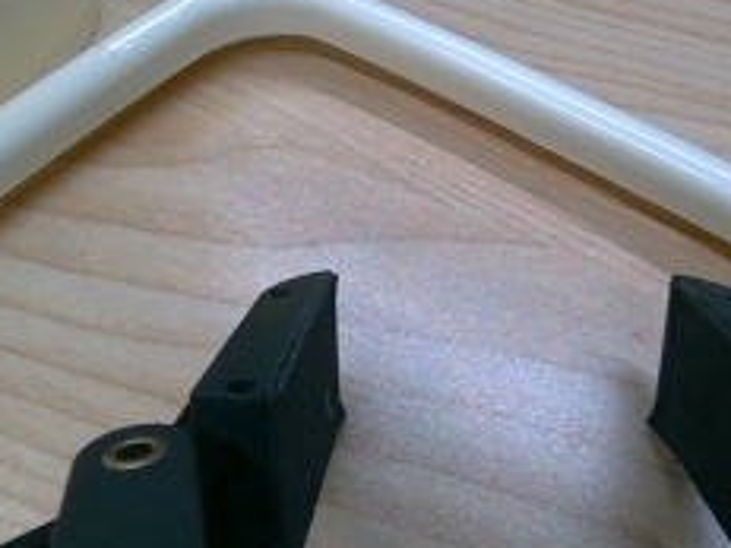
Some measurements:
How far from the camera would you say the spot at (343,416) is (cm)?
10.9

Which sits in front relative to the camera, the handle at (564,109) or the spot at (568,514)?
spot at (568,514)

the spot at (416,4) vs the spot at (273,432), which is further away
spot at (416,4)

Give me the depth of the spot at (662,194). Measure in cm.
11.8

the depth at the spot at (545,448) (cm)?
10.2

